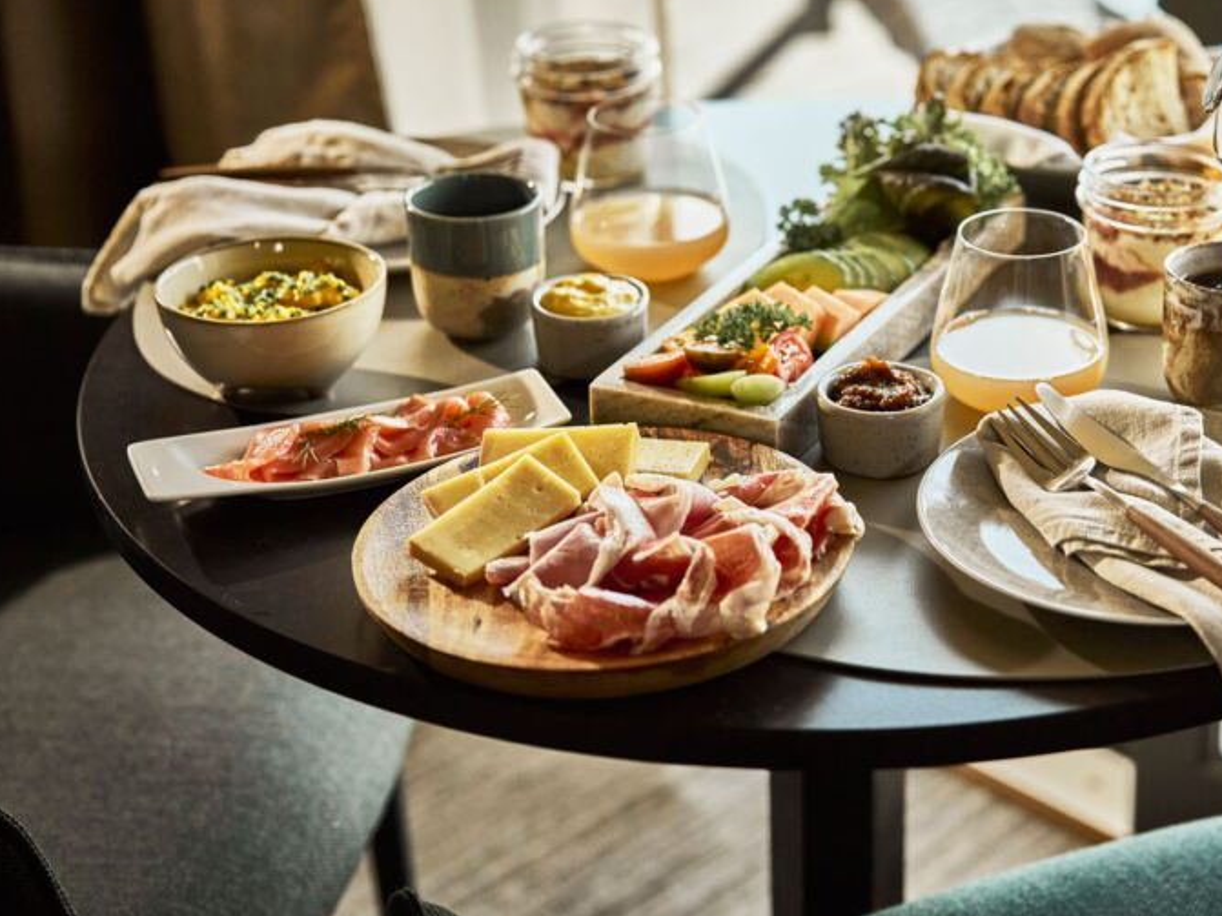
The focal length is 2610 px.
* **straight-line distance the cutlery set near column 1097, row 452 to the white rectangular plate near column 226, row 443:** 47 cm
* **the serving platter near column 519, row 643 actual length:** 22 cm
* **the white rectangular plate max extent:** 23 cm
